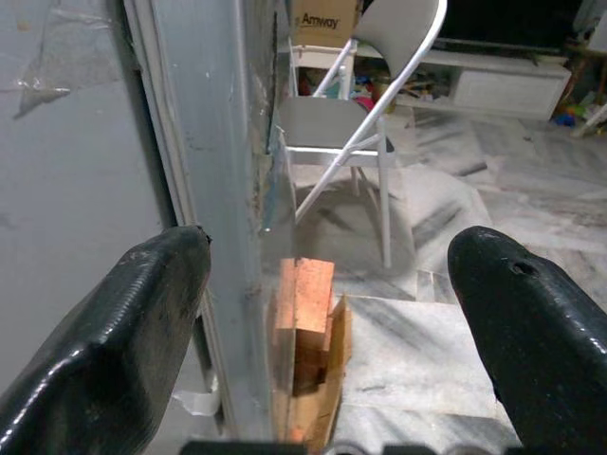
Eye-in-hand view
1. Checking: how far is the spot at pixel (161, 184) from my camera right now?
17.9 cm
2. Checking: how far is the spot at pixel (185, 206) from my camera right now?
18.1 cm
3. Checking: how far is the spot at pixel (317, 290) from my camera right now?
84.3 cm
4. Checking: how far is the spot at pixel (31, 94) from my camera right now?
14.3 cm
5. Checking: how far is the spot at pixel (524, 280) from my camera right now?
7.1 cm
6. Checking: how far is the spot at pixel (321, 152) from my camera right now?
92.5 cm
